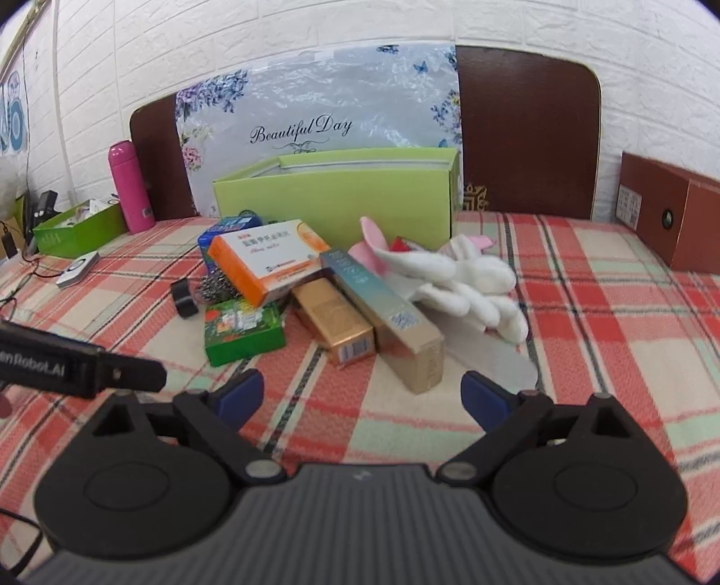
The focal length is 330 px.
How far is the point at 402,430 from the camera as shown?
17.5 centimetres

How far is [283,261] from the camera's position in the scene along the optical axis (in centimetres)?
27.2

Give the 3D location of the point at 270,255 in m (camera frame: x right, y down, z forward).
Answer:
(-0.074, -0.029, 0.266)

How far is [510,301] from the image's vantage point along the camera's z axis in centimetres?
21.1

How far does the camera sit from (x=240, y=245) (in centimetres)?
25.2

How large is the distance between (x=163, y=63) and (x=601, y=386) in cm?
79.8

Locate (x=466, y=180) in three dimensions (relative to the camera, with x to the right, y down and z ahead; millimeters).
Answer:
(151, -158, 445)

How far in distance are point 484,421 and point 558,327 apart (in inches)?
6.81

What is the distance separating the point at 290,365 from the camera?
22.7cm

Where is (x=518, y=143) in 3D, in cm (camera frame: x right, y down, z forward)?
(21.8, -20.5, 39.4)

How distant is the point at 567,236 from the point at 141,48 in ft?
2.74

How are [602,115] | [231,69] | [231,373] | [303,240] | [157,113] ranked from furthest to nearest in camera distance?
[157,113], [231,69], [602,115], [303,240], [231,373]

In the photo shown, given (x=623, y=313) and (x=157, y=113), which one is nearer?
(x=623, y=313)

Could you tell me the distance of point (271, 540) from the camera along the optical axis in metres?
0.04

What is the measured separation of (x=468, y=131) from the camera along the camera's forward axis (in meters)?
0.41

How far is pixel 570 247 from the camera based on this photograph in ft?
1.08

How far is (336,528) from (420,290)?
7.58 inches

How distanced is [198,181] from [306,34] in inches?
12.80

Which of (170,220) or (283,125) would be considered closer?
(283,125)

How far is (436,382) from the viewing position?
200mm

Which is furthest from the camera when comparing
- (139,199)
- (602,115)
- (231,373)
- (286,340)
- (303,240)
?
(139,199)

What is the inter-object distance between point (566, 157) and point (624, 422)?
449mm

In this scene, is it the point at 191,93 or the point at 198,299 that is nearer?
the point at 198,299
